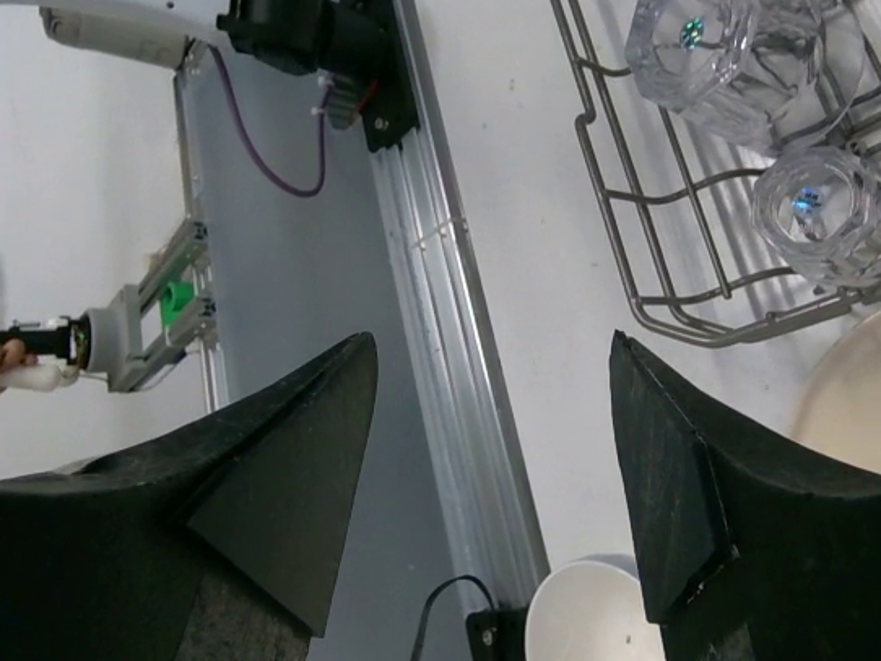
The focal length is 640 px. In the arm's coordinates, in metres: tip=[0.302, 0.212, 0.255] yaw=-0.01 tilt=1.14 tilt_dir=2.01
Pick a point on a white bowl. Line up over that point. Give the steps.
White bowl: pixel (585, 619)
Going straight down, the gripper lands at: (769, 339)
Error right in the image ≈ -0.140 m
Error up in the image ≈ -0.172 m
Image right, in the arm's axes = (cos(yaw), sin(yaw)) = (cos(-0.01), sin(-0.01)) = (1.000, -0.010)
Image up, in the arm's axes = (-sin(yaw), cos(yaw)) = (0.010, 1.000)
Move = error right × image right + error up × image up = -0.140 × (1.000, -0.010) + (-0.172) × (0.010, 1.000) = (-0.142, -0.171) m
Goal = tip + move = (0.302, 0.212) + (-0.142, -0.171) = (0.160, 0.041) m
Distance to move = √((-0.142)² + (-0.171)²) = 0.222 m
Lined up before the move (within 0.02 m)? 0.222 ≥ 0.02, so no
